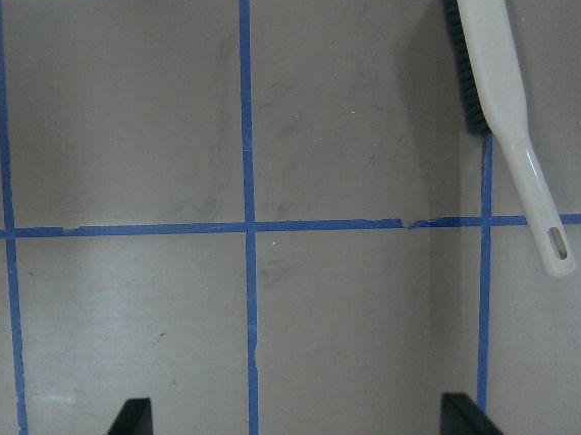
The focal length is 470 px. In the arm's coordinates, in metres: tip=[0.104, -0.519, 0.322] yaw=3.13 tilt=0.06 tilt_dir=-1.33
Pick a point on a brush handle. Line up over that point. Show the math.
Brush handle: at (540, 212)
Spot straight below the gripper: (277, 282)
Error right in the picture ≈ 0.222 m
Error up in the picture ≈ 0.068 m
Picture right, in the arm's axes = (cos(yaw), sin(yaw)) = (cos(3.13), sin(3.13)) = (-1.000, 0.012)
Picture up, in the arm's axes = (-sin(yaw), cos(yaw)) = (-0.012, -1.000)
Move = error right * picture right + error up * picture up = 0.222 * (-1.000, 0.012) + 0.068 * (-0.012, -1.000) = (-0.223, -0.065) m
New position = tip + move = (0.104, -0.519) + (-0.223, -0.065) = (-0.119, -0.584) m
Distance to move = sqrt((-0.223)^2 + (-0.065)^2) = 0.232 m
Lined up before moving (within 0.02 m)? 0.232 >= 0.02, so no
